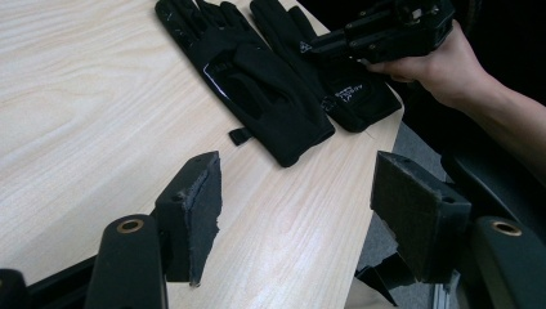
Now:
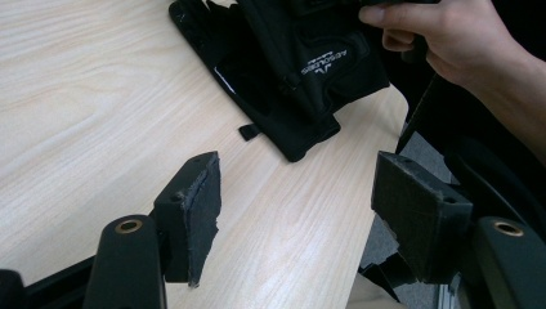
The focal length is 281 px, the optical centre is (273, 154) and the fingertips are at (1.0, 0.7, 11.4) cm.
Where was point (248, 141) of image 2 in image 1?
[239, 146]
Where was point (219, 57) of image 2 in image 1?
[209, 57]
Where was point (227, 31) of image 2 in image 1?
[216, 30]
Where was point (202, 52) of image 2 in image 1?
[191, 52]
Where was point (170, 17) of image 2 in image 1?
[157, 16]
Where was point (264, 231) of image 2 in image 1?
[255, 241]
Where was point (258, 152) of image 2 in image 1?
[249, 157]
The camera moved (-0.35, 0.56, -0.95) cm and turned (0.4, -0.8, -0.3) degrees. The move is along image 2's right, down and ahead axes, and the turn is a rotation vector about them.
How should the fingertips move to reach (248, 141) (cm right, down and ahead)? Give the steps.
Same point in image 1: (239, 146)
Lens distortion: small
With the camera's turn undone = (239, 146) rotated by (-0.4, 0.8, 0.3) degrees = (243, 148)
Disparity in y = 148 - 141 = 7 px, too small to triangulate
Depth by eye ≈ 24.2 cm
Right of the camera = (x - centre x) × depth / focal length = (248 - 273) × 24.2 / 281 = -2.2 cm
Down from the camera = (y - centre y) × depth / focal length = (141 - 154) × 24.2 / 281 = -1.1 cm
From the fingertips = (right, down, depth) - fingertips = (-2.2, -1.1, 24.2) - (1.0, 0.7, 11.4) = (-3.2, -1.8, 12.8) cm
Would the fingertips close on that exact spot? no
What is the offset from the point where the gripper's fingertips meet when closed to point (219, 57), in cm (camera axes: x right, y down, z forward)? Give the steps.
Same point in image 1: (209, 57)
Lens distortion: small
With the camera's turn undone = (209, 57) rotated by (-0.4, 0.8, 0.3) degrees = (214, 59)
Disparity in x = 214 - 219 = -5 px, too small to triangulate
Depth by eye ≈ 25.8 cm
Right of the camera = (x - centre x) × depth / focal length = (219 - 273) × 25.8 / 281 = -5.0 cm
Down from the camera = (y - centre y) × depth / focal length = (57 - 154) × 25.8 / 281 = -8.9 cm
From the fingertips = (right, down, depth) - fingertips = (-5.0, -8.9, 25.8) - (1.0, 0.7, 11.4) = (-6.0, -9.6, 14.4) cm
Would the fingertips close on that exact spot? no
